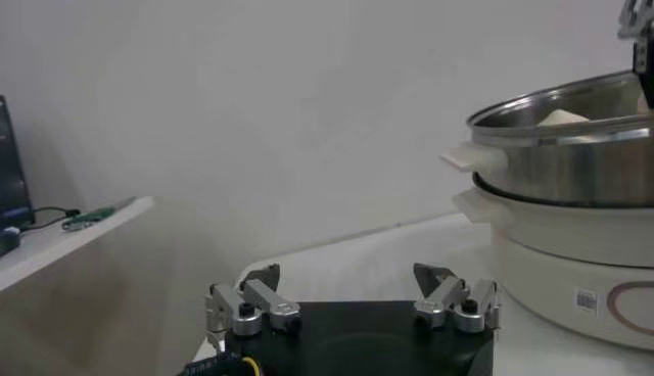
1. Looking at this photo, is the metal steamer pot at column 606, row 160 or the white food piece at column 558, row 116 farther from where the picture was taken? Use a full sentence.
Between the white food piece at column 558, row 116 and the metal steamer pot at column 606, row 160, the one that lies farther from the camera is the white food piece.
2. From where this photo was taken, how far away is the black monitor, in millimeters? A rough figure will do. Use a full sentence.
The black monitor appears at a camera distance of 629 mm.
